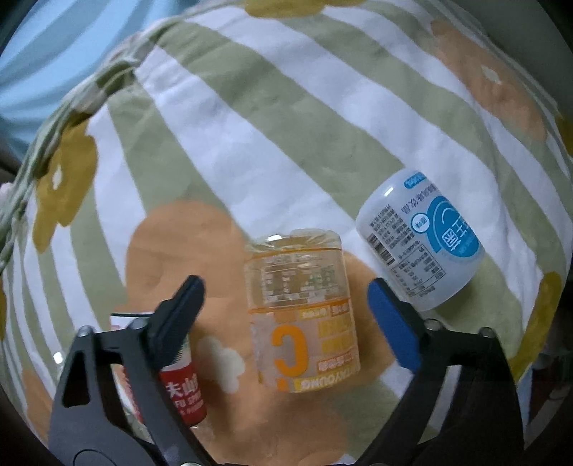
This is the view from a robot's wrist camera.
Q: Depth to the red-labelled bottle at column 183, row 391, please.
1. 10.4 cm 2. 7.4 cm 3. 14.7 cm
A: 1
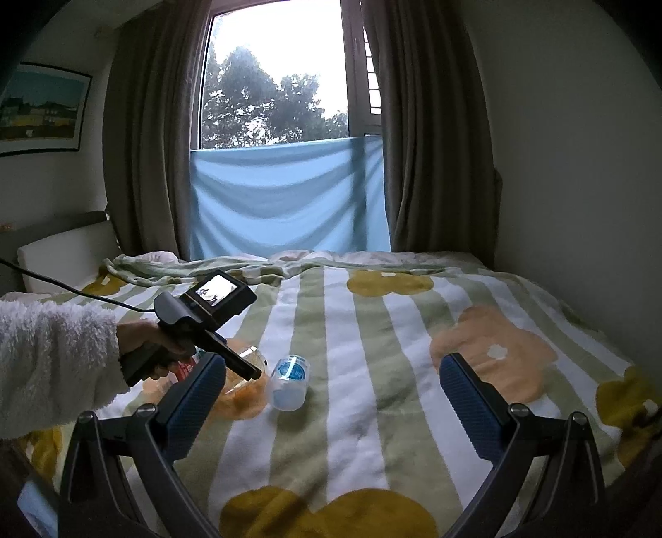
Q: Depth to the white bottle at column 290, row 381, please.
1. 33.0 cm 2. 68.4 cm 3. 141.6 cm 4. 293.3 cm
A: 1
